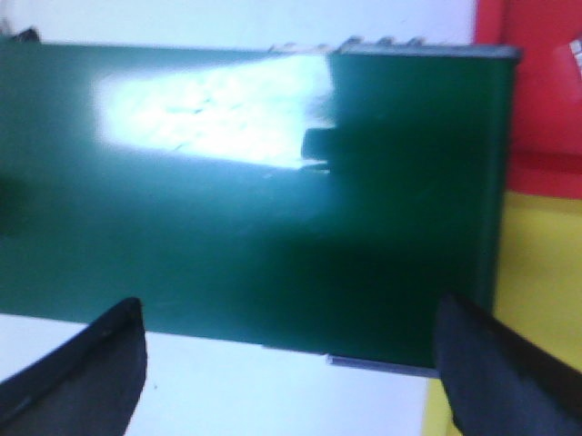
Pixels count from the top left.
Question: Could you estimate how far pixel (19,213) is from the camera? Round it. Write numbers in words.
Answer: twenty-three centimetres

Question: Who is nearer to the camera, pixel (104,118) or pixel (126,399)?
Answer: pixel (126,399)

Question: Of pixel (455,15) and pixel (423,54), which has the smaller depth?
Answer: pixel (423,54)

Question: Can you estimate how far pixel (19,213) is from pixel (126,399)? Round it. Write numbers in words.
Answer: seventeen centimetres

